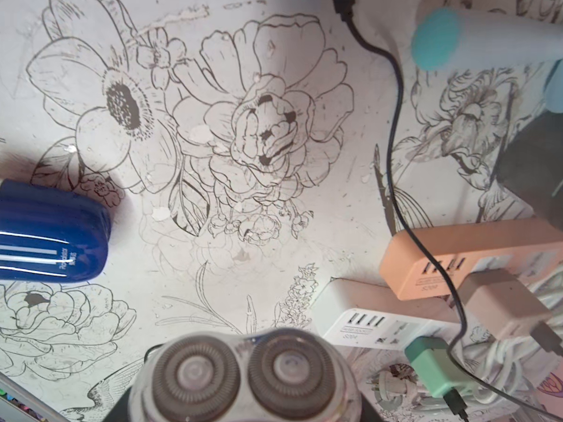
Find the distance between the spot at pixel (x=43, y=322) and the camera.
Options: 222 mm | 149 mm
222 mm
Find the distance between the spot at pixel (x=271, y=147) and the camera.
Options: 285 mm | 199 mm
199 mm
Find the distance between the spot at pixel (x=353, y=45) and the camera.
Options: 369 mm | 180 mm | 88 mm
180 mm
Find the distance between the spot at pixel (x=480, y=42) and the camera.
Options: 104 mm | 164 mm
164 mm
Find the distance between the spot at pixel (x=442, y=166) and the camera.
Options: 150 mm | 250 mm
250 mm
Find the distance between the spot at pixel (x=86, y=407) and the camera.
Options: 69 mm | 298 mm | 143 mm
298 mm
